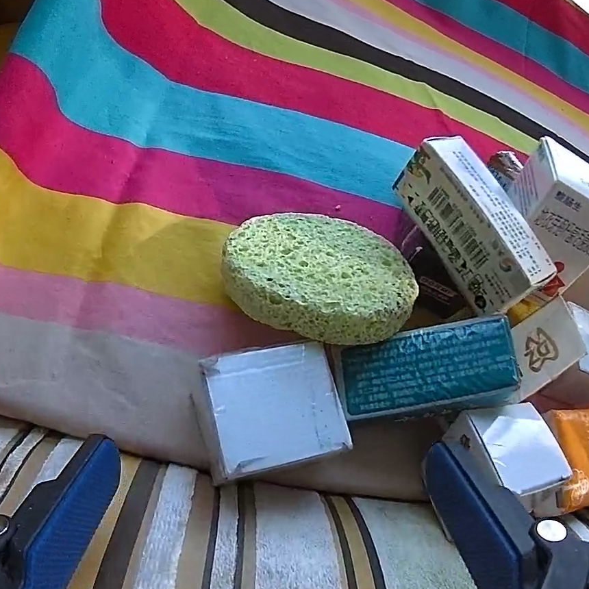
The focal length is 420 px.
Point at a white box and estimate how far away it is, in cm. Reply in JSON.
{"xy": [272, 411], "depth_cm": 13.4}
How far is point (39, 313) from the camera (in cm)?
15.9
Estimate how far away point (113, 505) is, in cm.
12.1
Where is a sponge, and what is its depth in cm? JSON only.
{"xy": [320, 277], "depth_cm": 15.4}
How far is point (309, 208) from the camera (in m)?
0.215
